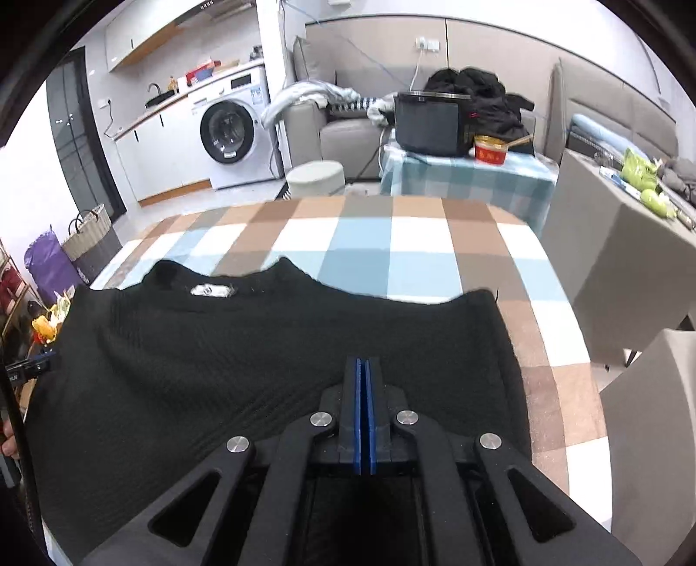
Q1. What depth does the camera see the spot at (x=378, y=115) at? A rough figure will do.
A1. 45 inches

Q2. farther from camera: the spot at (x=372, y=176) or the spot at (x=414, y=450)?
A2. the spot at (x=372, y=176)

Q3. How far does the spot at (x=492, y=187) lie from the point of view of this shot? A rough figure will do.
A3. 29 inches

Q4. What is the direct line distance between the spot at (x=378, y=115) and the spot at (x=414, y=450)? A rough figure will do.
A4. 58 inches

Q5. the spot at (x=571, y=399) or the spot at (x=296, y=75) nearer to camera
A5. the spot at (x=571, y=399)

